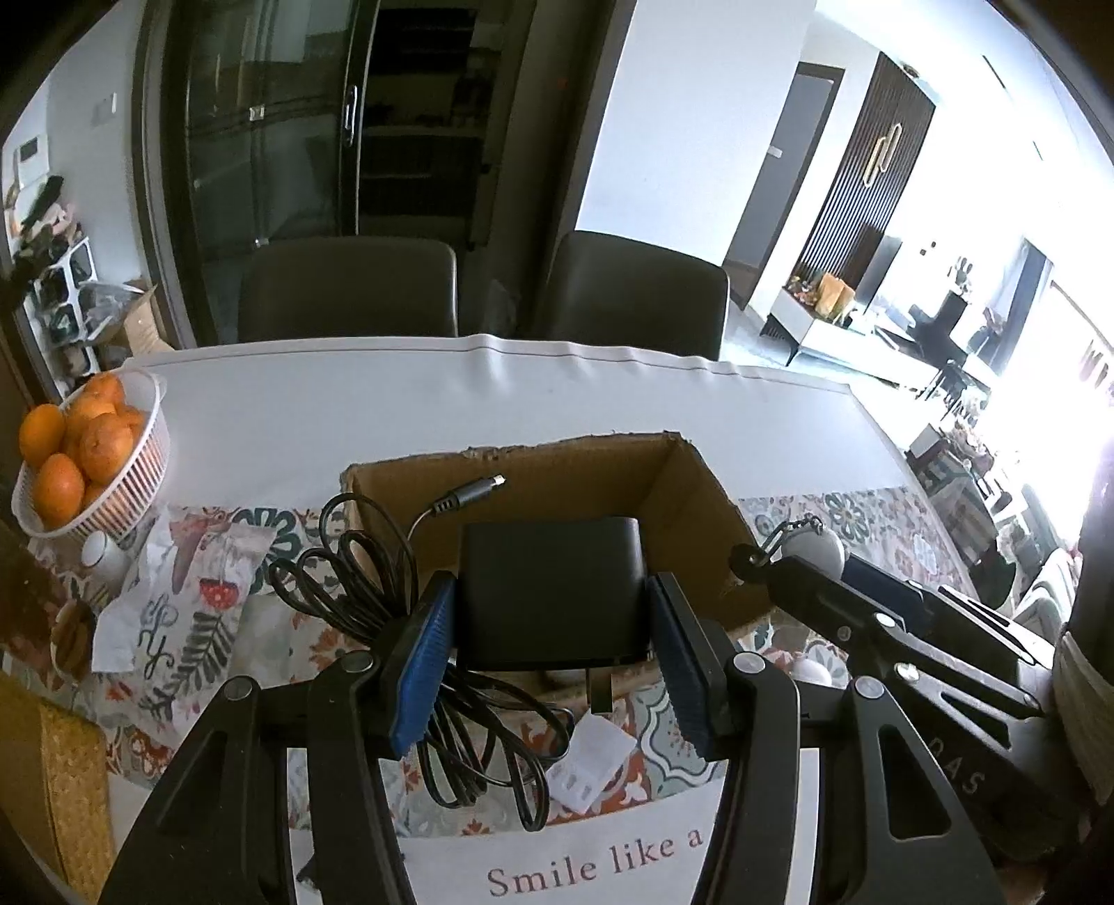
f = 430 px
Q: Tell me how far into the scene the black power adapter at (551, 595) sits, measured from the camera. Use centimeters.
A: Around 11.0 cm
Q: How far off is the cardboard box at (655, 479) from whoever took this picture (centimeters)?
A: Around 33.6 cm
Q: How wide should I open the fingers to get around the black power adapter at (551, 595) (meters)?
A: Around 0.050 m
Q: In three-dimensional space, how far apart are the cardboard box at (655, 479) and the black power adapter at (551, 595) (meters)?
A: Around 0.242 m
